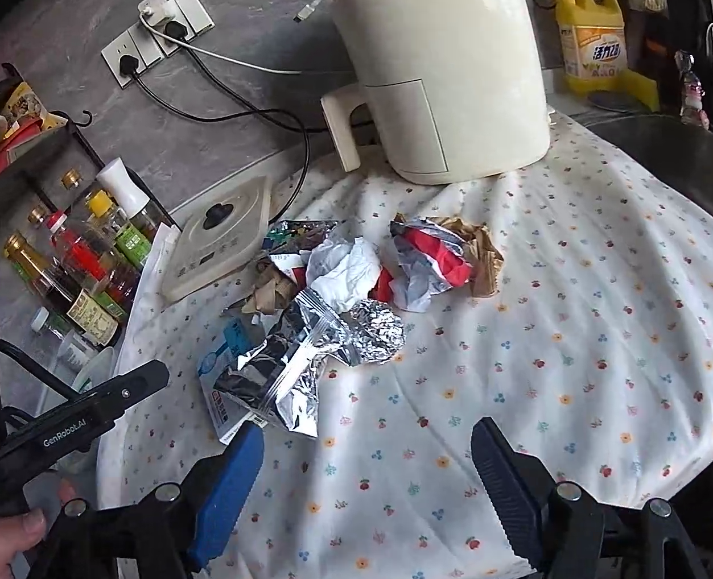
Tell me how far into the scene the surface at x=508, y=331 sits, measured from the camera. Use a full sentence.

The surface at x=508, y=331 has a depth from the camera of 238 millimeters.

Estimate the distance between the camera and the surface at x=388, y=479. Use a full sentence.

Looking through the camera, the surface at x=388, y=479 is about 197 millimeters away.

depth from camera for the surface at x=137, y=294
Use a full sentence.

The distance between the lens and the surface at x=137, y=294 is 454 millimeters.

I'd like to know how much farther the surface at x=260, y=85 is than the surface at x=517, y=310 from where the camera is. Use a full sentence.

With the surface at x=517, y=310 set to zero depth, the surface at x=260, y=85 sits at 230 millimeters.

What distance is the surface at x=436, y=560 from the camera at? Use a full sentence.

From the lens, the surface at x=436, y=560 is about 150 millimeters away.

Can you measure the surface at x=388, y=479 to the surface at x=137, y=294? Use a full sentence.

The 3D distance between the surface at x=388, y=479 and the surface at x=137, y=294 comes to 450 millimeters.

How far away from the viewer does the surface at x=315, y=322 sit? Use a full sentence.

The range from the camera to the surface at x=315, y=322 is 236 millimeters.

